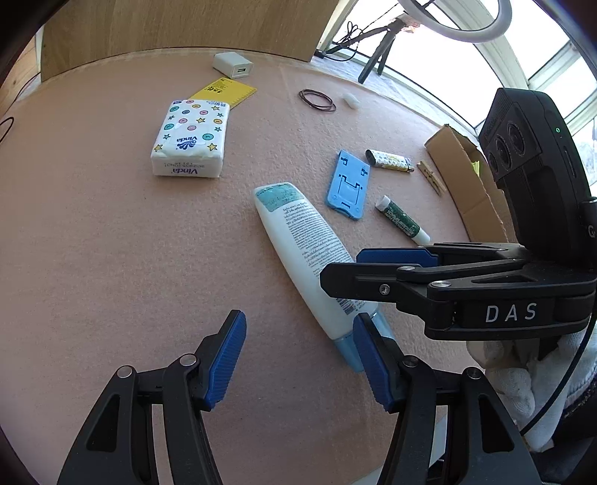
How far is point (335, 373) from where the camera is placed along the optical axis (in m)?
0.14

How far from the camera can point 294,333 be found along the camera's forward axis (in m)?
0.14

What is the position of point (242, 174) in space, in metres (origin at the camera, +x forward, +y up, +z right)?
(0.175, 0.065, -0.047)

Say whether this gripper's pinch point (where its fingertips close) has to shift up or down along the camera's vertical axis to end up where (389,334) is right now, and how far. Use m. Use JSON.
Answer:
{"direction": "down", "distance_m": 0.019}

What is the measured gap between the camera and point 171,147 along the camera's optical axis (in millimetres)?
128

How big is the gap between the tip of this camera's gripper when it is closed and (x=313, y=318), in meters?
0.03

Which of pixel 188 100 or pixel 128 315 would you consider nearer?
pixel 128 315

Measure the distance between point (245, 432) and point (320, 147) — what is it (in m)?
0.26

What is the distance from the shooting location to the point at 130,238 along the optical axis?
0.12m

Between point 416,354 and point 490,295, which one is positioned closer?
point 490,295

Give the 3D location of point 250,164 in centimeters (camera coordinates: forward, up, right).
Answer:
(18.1, 7.6, -4.2)

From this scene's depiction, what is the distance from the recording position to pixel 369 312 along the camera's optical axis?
0.452 ft

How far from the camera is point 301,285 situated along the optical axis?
0.469ft

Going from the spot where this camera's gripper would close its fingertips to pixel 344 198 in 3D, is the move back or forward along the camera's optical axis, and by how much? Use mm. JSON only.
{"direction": "forward", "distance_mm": 71}

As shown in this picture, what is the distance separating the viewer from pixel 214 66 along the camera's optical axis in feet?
0.70

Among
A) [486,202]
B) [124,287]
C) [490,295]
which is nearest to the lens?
[490,295]

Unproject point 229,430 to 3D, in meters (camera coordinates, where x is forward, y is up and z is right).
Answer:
(0.106, -0.108, -0.043)

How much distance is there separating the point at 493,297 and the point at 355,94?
15.65 inches

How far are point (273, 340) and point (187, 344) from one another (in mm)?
54

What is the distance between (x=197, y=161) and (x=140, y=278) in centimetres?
8.7

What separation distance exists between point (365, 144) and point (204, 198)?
210mm

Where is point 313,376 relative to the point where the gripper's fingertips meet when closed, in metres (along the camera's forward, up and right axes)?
(0.008, -0.047, 0.009)

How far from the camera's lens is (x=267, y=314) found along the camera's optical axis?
0.14 meters

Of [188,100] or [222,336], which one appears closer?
[222,336]

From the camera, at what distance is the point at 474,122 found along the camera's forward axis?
71.0cm

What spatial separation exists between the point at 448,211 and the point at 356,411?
0.30 meters

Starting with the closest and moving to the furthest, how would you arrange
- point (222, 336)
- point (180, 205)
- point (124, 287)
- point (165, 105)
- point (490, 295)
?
point (490, 295), point (222, 336), point (124, 287), point (180, 205), point (165, 105)
